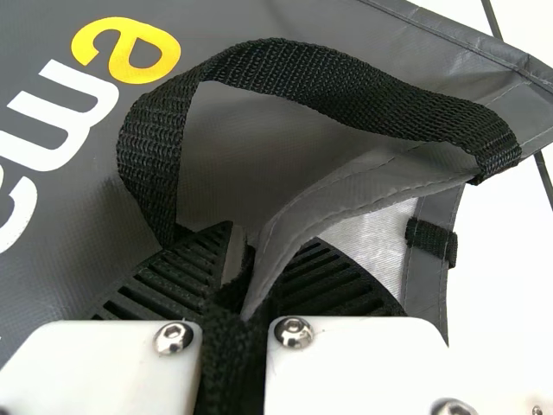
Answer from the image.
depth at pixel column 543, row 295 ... 28.9cm
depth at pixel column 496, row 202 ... 30.9cm
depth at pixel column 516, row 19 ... 49.3cm
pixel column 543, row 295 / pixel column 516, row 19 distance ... 42.3cm
